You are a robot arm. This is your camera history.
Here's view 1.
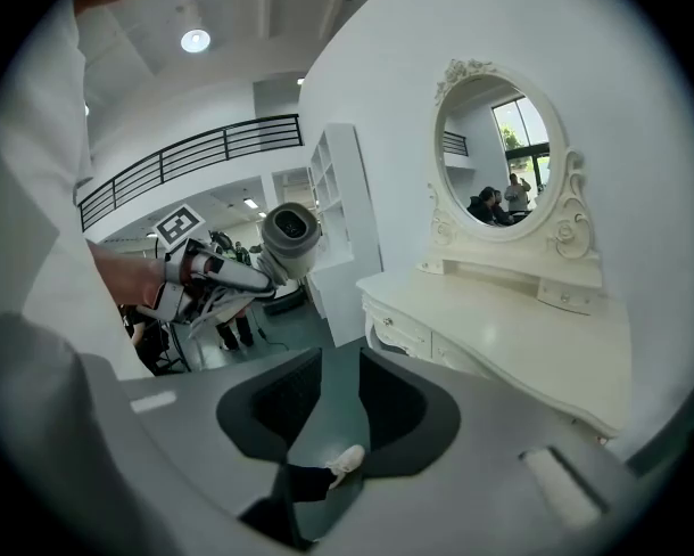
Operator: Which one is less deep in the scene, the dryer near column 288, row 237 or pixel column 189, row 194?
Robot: The dryer near column 288, row 237
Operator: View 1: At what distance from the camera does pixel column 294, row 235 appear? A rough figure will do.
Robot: ~7 inches
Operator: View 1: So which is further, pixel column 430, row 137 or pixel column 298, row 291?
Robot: Pixel column 298, row 291
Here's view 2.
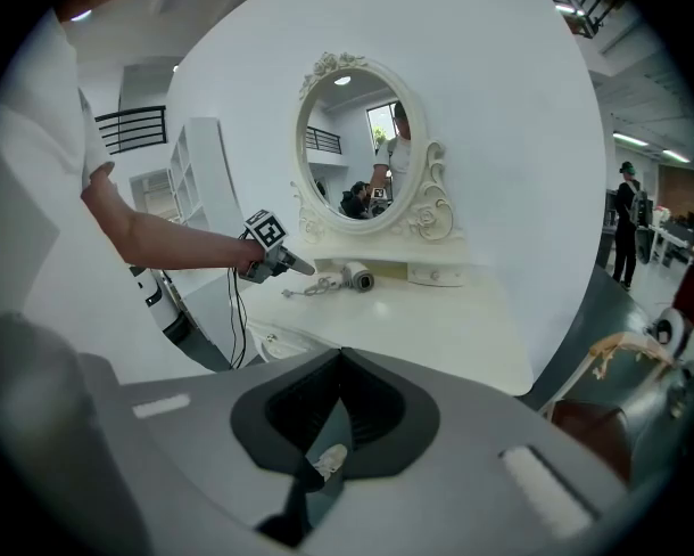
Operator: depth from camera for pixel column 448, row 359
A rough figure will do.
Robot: ~11 inches
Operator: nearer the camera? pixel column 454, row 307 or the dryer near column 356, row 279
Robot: Pixel column 454, row 307
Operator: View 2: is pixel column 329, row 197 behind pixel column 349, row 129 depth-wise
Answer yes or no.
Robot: Yes
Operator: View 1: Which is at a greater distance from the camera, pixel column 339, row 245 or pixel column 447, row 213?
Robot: Pixel column 339, row 245
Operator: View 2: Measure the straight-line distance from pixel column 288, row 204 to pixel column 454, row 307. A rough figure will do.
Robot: ~34 inches
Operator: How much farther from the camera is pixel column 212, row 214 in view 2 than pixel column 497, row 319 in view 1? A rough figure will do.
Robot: 24 inches
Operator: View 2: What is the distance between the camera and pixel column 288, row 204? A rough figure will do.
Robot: ~33 inches
